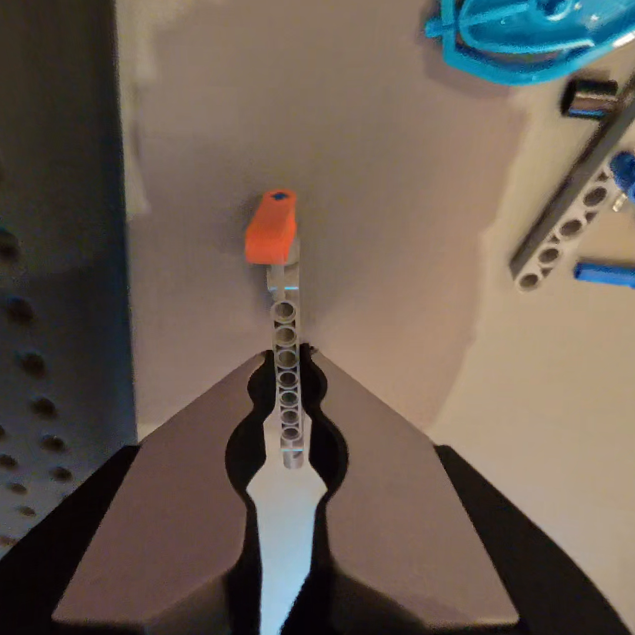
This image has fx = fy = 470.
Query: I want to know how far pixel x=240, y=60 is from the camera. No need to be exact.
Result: Around 5 in
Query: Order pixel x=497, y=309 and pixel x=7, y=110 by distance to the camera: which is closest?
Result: Pixel x=7, y=110
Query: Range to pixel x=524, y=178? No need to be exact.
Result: Around 5 in
